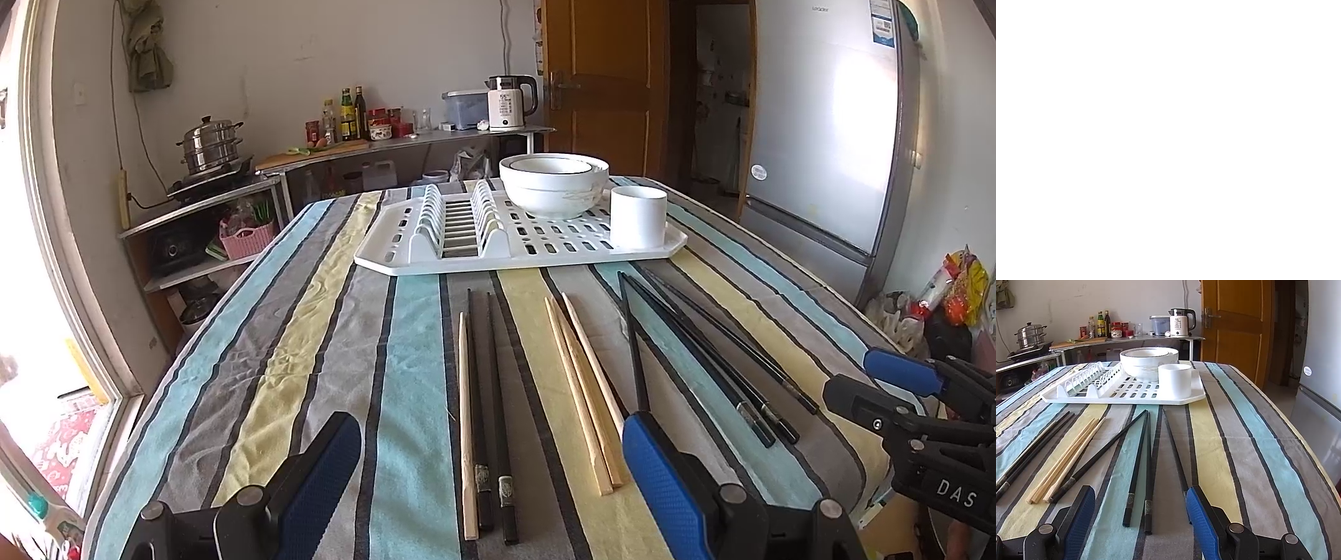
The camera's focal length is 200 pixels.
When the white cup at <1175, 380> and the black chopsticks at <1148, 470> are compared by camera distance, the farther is the white cup.
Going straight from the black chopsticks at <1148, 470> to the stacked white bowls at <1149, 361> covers 30 centimeters.
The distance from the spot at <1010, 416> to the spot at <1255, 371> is 204 centimeters.
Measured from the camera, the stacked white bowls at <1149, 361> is 45 centimeters away.
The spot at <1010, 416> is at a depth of 35 centimeters.
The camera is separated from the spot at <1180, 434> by 31 centimeters.
